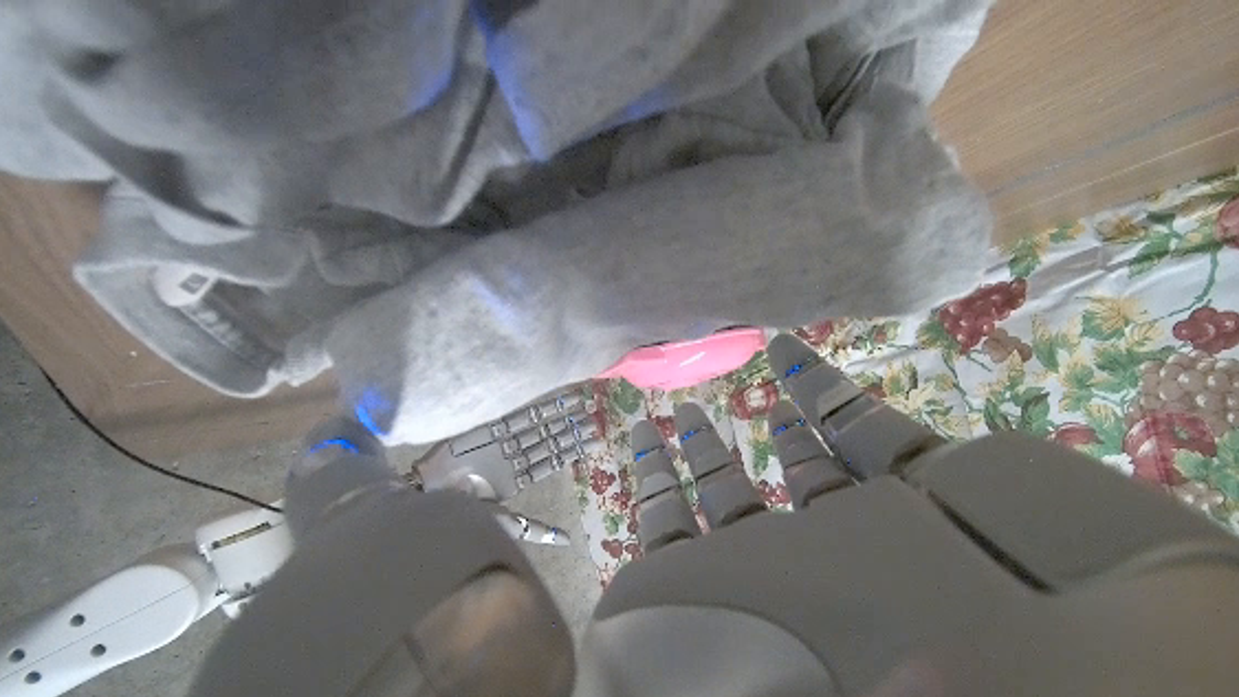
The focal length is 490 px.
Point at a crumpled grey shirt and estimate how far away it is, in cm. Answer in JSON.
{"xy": [617, 198], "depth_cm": 11.5}
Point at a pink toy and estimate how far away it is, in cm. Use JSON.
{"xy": [685, 359], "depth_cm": 37.4}
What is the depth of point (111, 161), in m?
0.090
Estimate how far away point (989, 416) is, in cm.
56.8
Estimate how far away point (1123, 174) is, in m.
0.373
